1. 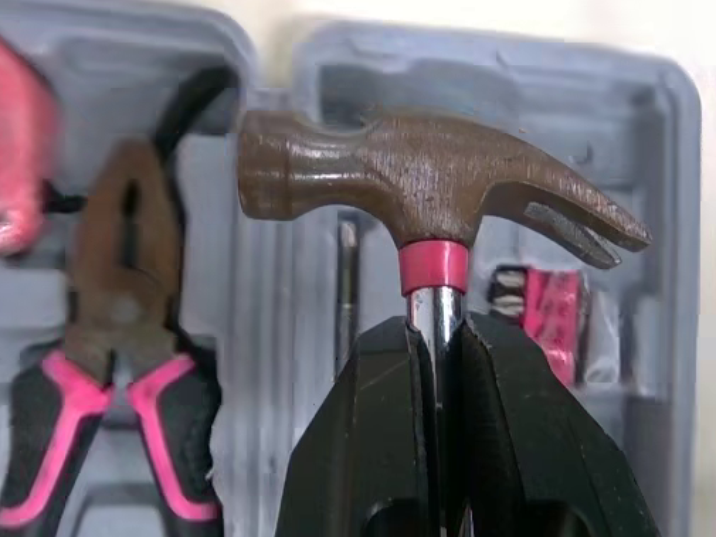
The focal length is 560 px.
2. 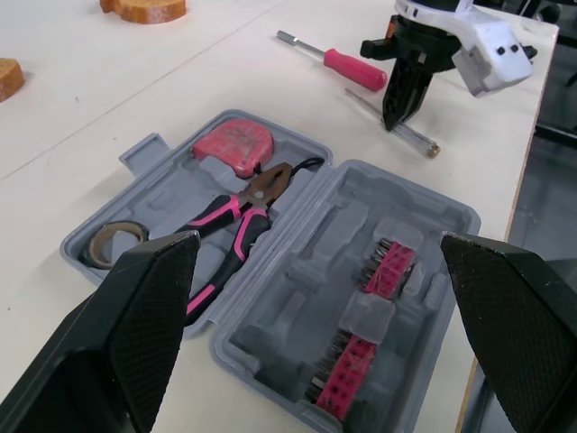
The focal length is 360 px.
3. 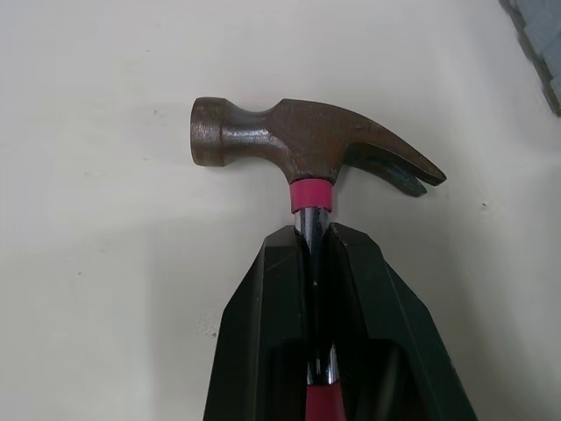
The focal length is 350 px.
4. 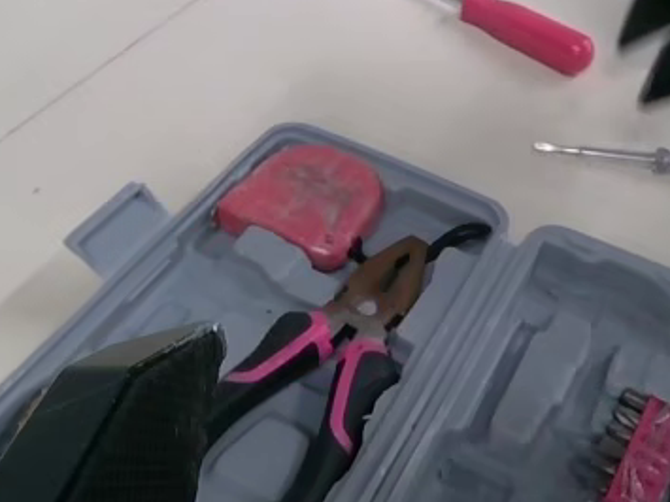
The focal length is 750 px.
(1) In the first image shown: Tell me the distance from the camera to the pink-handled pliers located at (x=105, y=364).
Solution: 14.5 cm
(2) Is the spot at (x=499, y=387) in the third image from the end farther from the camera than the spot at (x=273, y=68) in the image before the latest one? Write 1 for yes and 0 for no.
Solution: 0
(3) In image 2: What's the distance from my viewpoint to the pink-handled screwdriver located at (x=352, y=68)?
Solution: 41.9 cm
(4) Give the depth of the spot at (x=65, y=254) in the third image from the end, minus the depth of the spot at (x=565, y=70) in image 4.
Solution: -18.2 cm
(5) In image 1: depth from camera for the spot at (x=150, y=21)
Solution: 14.8 cm
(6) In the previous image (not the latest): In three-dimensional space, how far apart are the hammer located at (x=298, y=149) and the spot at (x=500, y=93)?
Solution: 8.7 cm
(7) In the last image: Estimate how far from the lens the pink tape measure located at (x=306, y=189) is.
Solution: 32.4 cm
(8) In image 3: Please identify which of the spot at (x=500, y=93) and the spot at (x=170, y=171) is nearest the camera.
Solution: the spot at (x=170, y=171)
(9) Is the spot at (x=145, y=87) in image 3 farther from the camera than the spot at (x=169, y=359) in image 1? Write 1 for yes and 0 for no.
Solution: 0
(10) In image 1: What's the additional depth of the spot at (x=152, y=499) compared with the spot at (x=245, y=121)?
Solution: 5.4 cm
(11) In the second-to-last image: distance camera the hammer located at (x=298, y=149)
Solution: 9.6 cm
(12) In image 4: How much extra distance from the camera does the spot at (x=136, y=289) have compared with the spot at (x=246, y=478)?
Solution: 4.7 cm
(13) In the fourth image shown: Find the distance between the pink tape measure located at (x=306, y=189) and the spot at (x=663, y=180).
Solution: 18.2 cm
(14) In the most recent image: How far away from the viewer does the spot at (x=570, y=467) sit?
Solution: 24.8 cm
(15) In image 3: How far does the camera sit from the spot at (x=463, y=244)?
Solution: 10.8 cm
